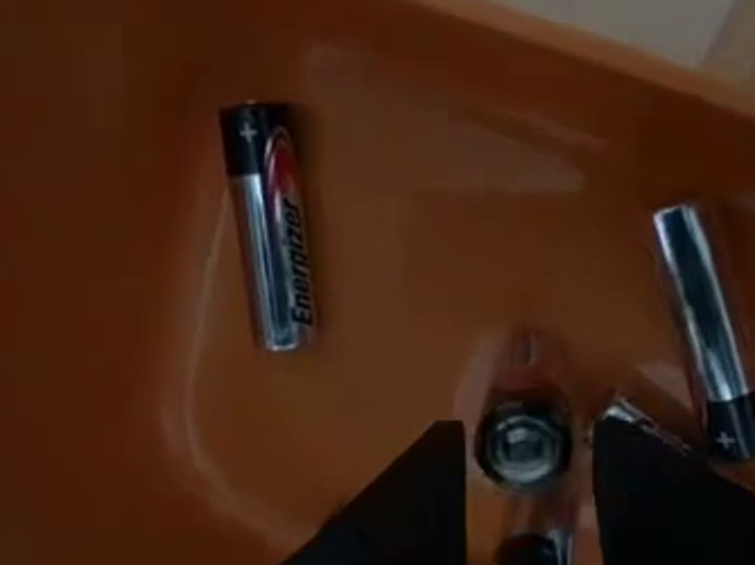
Quick sanity check: is the battery at pixel (x=258, y=143) closer than 34mm to the end effector tips?
[1] No
[2] Yes
[1]

In the direction the gripper is pointing, how far off is the orange tray at pixel (x=19, y=50)?
[1] 49mm
[2] 12mm
[3] 100mm
[4] 24mm
[2]

What is the vertical displacement of the orange tray at pixel (x=19, y=50) from the gripper axis in the gripper frame?
[1] 57mm up
[2] 57mm down
[1]

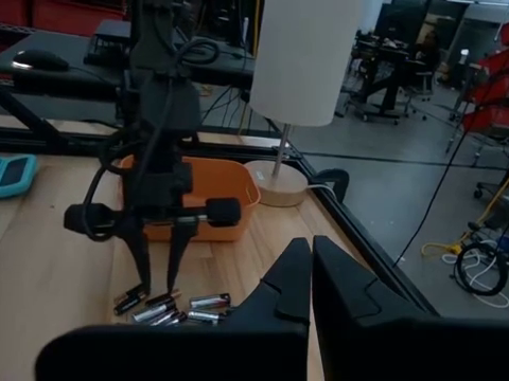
Quick sanity check: is the silver battery at pixel (x=216, y=301) closer than 400mm to the end effector tips?
[1] No
[2] Yes
[2]

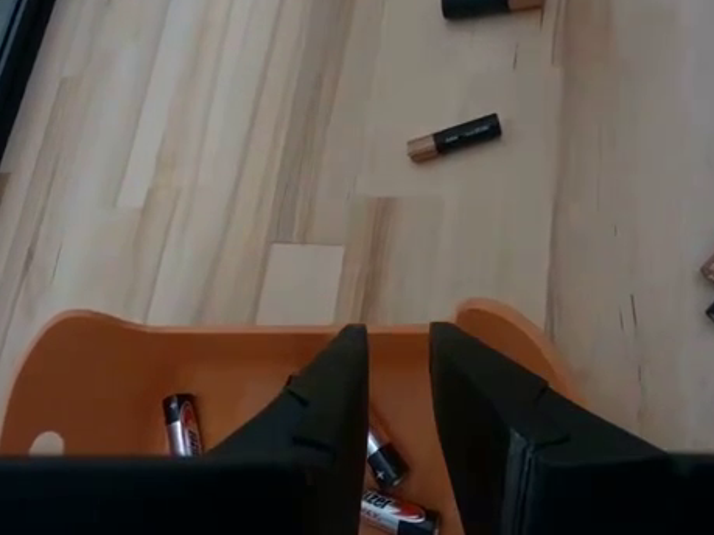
Quick sanity check: is the orange tray at pixel (x=105, y=364) closer than 400mm to the end effector tips?
[1] Yes
[2] No
[1]

